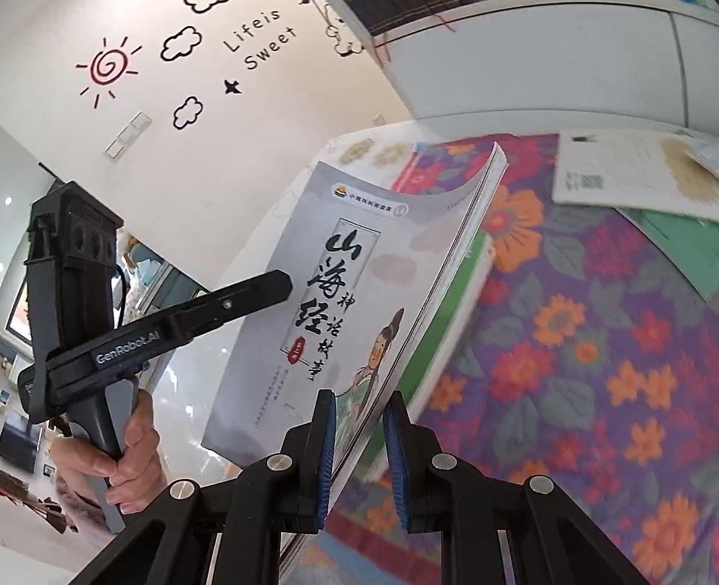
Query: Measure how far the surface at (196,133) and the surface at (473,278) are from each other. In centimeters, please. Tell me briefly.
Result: They're about 147.5cm apart.
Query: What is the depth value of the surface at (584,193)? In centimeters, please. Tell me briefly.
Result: The surface at (584,193) sits about 23.9cm away.
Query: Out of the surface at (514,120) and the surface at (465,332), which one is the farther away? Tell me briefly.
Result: The surface at (514,120) is the farther one.
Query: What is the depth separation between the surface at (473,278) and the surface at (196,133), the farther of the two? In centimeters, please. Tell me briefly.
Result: The surface at (196,133) is farther by 96.0cm.
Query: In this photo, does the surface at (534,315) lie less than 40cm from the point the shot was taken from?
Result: yes
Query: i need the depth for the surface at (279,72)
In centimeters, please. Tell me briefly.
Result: 138.0cm from the camera.
